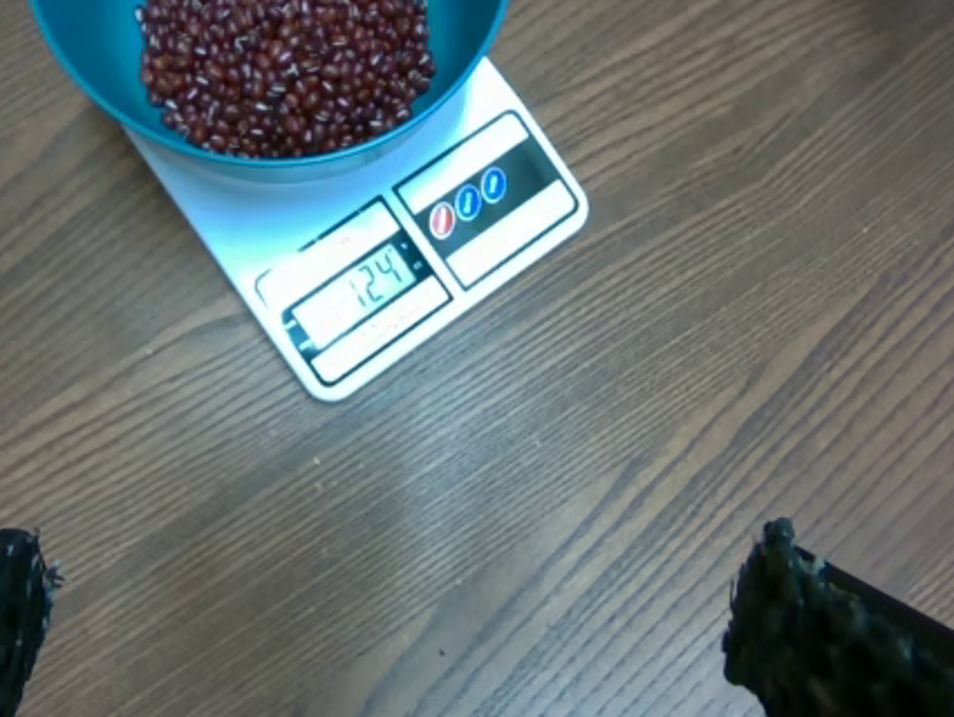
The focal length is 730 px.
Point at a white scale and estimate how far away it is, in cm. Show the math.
Pixel: (424, 247)
Edge pixels: (226, 273), (504, 80)
Size in the image = sqrt((504 - 226)^2 + (273 - 80)^2) = 338 px
Physical size: about 15.1 cm
Distance = focal length * physical size / size in the image = 730 * 15.1 / 338 = 32.6 cm
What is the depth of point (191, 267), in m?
0.33
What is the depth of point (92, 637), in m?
0.30
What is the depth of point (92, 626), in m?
0.30
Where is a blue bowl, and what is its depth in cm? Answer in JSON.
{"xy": [265, 34], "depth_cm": 28.9}
